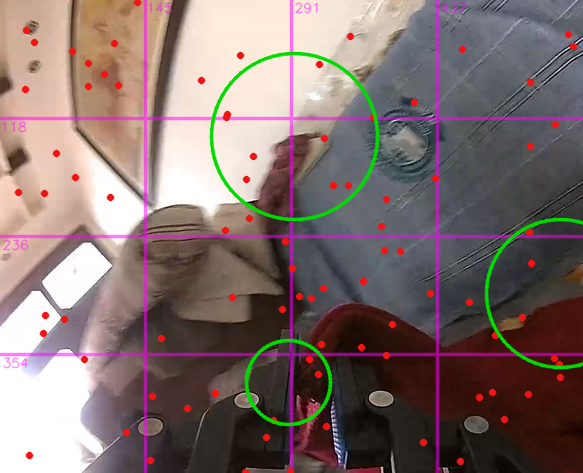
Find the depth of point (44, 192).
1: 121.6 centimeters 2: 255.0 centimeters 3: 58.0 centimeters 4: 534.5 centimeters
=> 2
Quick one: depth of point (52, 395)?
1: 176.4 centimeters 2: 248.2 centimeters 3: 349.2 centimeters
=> 1
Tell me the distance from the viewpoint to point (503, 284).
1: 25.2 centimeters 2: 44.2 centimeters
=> 2
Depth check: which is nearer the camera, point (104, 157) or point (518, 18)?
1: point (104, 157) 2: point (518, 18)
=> 2
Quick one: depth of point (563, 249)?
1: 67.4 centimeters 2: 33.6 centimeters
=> 2
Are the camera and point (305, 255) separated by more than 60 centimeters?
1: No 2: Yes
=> 2
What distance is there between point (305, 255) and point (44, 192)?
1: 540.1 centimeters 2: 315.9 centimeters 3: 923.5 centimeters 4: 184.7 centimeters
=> 2
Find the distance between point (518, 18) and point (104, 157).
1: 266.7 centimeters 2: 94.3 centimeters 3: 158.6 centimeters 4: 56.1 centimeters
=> 1
